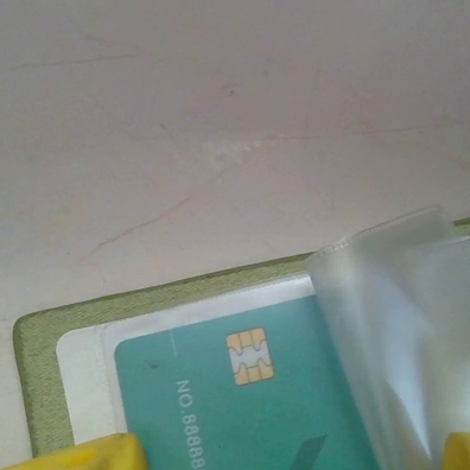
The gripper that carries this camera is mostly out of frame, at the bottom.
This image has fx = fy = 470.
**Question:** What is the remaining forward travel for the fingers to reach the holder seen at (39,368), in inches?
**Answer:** roughly 0.4in

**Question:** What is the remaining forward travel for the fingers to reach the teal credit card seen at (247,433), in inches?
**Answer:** roughly 0.4in

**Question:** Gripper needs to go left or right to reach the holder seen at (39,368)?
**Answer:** left

